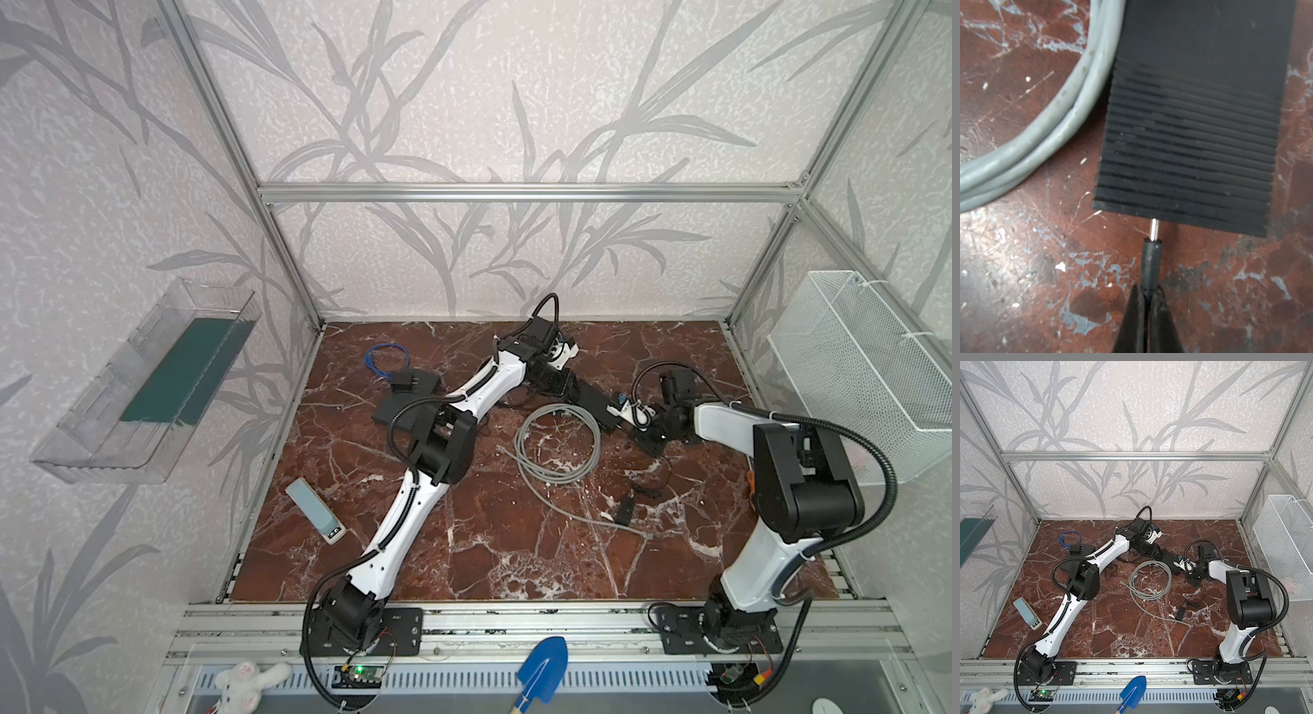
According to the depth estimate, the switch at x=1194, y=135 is 7.6 cm from the camera.
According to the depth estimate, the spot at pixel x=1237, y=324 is 10.1 cm from the camera.
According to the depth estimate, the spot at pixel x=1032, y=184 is 9.6 cm from the camera.
